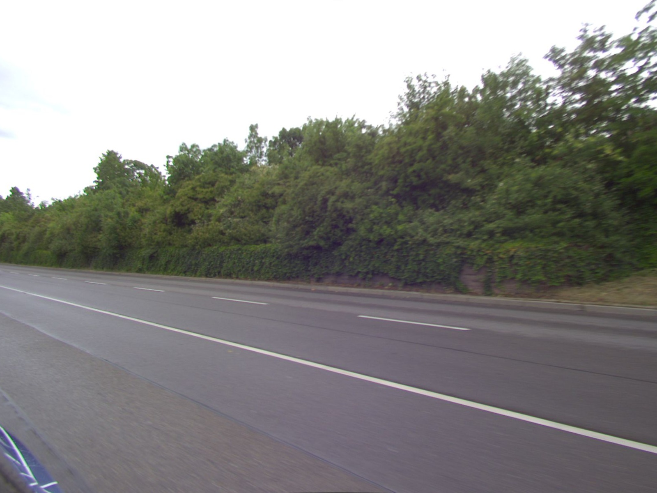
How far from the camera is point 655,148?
10751 millimetres

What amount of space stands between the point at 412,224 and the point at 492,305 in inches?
161

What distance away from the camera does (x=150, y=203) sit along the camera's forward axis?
33.5 meters

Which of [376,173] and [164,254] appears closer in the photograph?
[376,173]

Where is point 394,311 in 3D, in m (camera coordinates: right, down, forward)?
(1.54, 1.47, 9.46)

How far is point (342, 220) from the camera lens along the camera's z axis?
14.8 metres

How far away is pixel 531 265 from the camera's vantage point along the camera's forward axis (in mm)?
10221

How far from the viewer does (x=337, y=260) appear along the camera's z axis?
579 inches

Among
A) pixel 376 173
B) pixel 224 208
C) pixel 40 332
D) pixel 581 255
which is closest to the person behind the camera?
pixel 40 332

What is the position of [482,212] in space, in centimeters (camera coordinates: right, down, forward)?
(433, -93, 1139)

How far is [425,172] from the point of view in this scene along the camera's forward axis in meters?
12.9

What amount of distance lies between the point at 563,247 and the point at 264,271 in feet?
37.0

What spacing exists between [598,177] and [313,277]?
31.4ft

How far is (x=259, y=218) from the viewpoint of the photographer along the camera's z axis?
19066 mm

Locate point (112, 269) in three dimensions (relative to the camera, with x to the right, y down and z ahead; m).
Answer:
(-14.85, 1.52, 28.63)

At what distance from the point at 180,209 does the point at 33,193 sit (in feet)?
157

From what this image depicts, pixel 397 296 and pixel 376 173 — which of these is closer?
pixel 397 296

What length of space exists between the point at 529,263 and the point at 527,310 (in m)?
1.49

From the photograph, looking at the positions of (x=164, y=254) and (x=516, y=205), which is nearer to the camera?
(x=516, y=205)

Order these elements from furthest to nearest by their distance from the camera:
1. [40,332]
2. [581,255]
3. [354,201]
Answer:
[354,201] → [581,255] → [40,332]

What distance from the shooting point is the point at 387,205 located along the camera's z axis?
13635mm

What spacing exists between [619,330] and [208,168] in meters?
27.5

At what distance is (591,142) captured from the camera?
1123 centimetres
